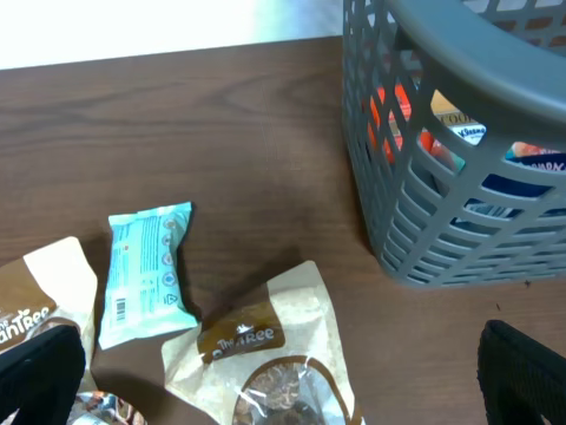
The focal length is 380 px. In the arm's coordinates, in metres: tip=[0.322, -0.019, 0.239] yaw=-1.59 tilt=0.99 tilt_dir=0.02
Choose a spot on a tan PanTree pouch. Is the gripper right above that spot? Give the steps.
Tan PanTree pouch: pixel (256, 370)
Where the gripper would land: (275, 407)
Offset right in the picture ≈ -0.013 m
Offset up in the picture ≈ 0.025 m
Picture right, in the arm's axes = (cos(yaw), sin(yaw)) = (cos(-1.59), sin(-1.59)) = (-0.019, -1.000)
Picture up, in the arm's axes = (-sin(yaw), cos(yaw)) = (1.000, -0.019)
Move = offset right × picture right + offset up × picture up = -0.013 × (-0.019, -1.000) + 0.025 × (1.000, -0.019) = (0.025, 0.013) m
Goal = tip + move = (0.322, -0.019) + (0.025, 0.013) = (0.347, -0.006) m
Distance to move = √(0.025² + 0.013²) = 0.028 m
Lined up (within 0.02 m)? 0.028 ≥ 0.02, so no
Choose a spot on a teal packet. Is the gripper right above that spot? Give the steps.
Teal packet: pixel (146, 313)
Where the gripper would land: (275, 407)
Offset right in the picture ≈ -0.108 m
Offset up in the picture ≈ 0.072 m
Picture right, in the arm's axes = (cos(yaw), sin(yaw)) = (cos(-1.59), sin(-1.59)) = (-0.019, -1.000)
Picture up, in the arm's axes = (-sin(yaw), cos(yaw)) = (1.000, -0.019)
Move = offset right × picture right + offset up × picture up = -0.108 × (-0.019, -1.000) + 0.072 × (1.000, -0.019) = (0.074, 0.107) m
Goal = tip + move = (0.322, -0.019) + (0.074, 0.107) = (0.396, 0.088) m
Distance to move = √(0.074² + 0.107²) = 0.130 m
Lined up (within 0.02 m)? 0.130 ≥ 0.02, so no
